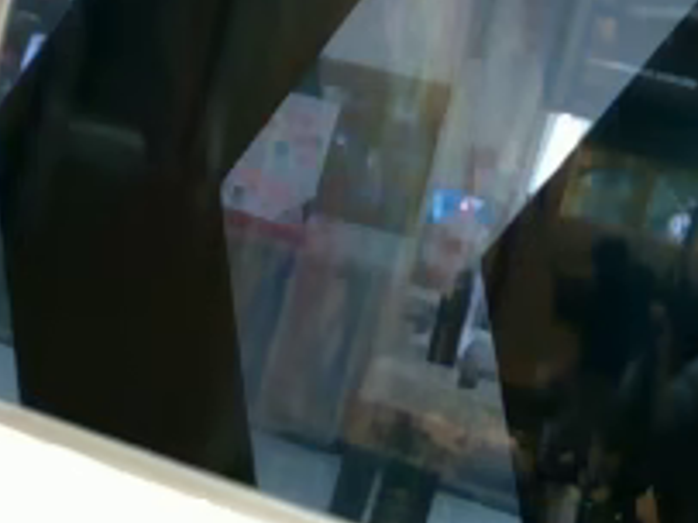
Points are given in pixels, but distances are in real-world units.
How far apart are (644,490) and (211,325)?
1.094 ft

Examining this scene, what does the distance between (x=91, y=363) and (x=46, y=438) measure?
69 millimetres

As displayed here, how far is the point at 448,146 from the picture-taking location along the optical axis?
811 mm

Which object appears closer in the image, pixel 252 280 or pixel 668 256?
pixel 668 256

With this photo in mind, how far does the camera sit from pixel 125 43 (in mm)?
862

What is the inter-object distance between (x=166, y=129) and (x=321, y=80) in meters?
0.127

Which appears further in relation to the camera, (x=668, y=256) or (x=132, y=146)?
(x=132, y=146)

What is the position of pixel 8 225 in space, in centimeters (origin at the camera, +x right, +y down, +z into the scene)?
(-27.6, -2.9, 88.6)

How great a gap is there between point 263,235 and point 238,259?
0.087ft

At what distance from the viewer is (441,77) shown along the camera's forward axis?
0.810 m

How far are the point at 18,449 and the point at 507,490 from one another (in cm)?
37.5

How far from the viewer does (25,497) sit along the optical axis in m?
0.860

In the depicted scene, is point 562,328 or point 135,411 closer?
point 562,328

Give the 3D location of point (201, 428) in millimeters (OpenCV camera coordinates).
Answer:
(-115, 128, 856)

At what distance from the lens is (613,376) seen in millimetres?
792

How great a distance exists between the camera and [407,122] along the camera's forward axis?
0.816 m

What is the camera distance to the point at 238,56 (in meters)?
0.842

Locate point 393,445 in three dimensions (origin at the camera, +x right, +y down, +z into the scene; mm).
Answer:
(31, 134, 824)

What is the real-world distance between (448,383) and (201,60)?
0.306 m

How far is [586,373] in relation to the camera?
796 millimetres

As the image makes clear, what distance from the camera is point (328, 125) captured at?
82.9 centimetres
